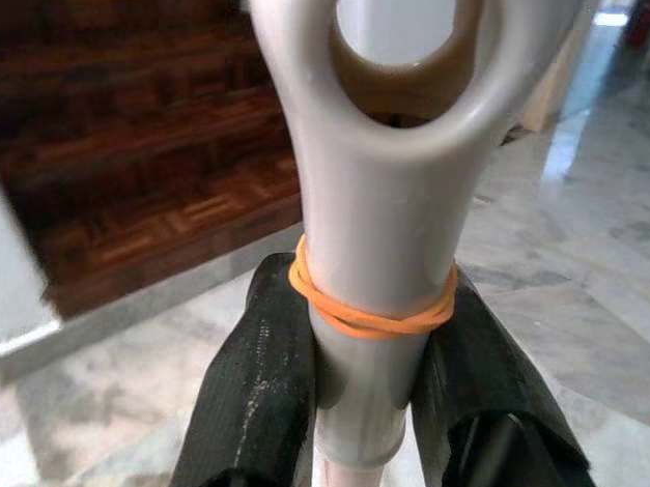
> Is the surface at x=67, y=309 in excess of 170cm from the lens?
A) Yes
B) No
B) No
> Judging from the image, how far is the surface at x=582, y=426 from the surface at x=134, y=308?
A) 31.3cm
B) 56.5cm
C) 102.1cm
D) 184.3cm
C) 102.1cm
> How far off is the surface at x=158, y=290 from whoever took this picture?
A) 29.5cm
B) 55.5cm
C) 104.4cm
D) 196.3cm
C) 104.4cm
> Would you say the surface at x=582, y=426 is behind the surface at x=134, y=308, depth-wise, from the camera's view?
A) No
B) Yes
A) No
